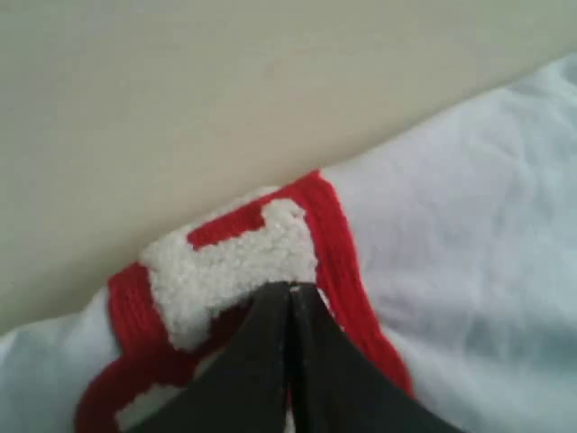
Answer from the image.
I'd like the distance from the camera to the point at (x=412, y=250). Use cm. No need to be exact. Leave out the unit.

14

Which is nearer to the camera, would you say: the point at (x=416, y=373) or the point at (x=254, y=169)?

point at (x=416, y=373)

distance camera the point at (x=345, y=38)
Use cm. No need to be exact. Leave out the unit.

17

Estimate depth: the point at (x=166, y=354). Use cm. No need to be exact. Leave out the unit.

11

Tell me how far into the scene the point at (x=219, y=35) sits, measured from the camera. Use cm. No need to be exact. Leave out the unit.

16

